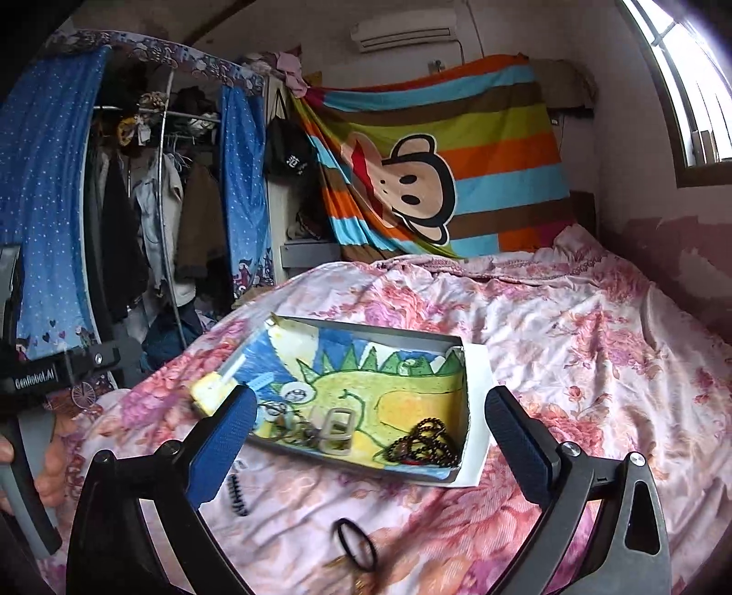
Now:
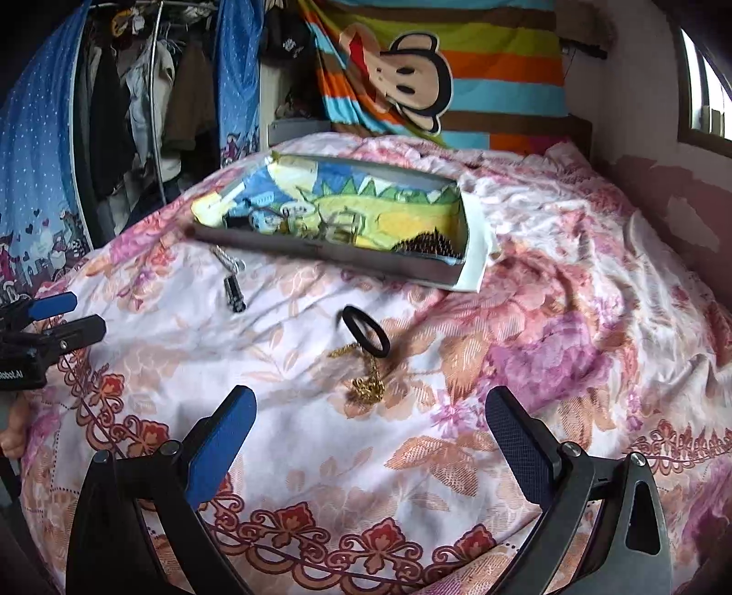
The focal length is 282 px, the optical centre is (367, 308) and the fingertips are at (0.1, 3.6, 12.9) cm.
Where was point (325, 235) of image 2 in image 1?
[321, 441]
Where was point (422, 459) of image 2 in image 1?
out of view
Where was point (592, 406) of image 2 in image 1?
out of view
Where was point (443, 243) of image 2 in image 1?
[442, 438]
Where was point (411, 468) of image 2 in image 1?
out of view
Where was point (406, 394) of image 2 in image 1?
out of view
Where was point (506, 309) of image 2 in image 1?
[496, 521]
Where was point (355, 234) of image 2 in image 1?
[351, 436]
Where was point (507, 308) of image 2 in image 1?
[497, 520]
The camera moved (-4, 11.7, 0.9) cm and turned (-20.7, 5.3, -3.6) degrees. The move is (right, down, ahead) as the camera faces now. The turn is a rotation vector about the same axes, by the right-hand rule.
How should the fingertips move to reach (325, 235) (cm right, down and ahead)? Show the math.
In image 1: (321, 441)
Lens distortion: too large to triangulate
Depth by eye: about 30.4 cm
Right of the camera: about -4.7 cm
Down from the camera: about -8.2 cm
Offset = (right, down, depth) - fingertips = (-4.7, -8.2, 30.4) - (0.1, 3.6, 12.9) = (-4.8, -11.8, 17.5) cm
If I closed now, would that point be between the fingertips? no
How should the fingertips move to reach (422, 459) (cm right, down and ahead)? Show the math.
In image 1: out of view, so can't triangulate
Depth by eye: about 14.9 cm
Right of the camera: about 3.3 cm
Down from the camera: about 9.0 cm
Offset = (right, down, depth) - fingertips = (3.3, 9.0, 14.9) - (0.1, 3.6, 12.9) = (3.2, 5.4, 2.0) cm
If I closed now, would that point be between the fingertips? no
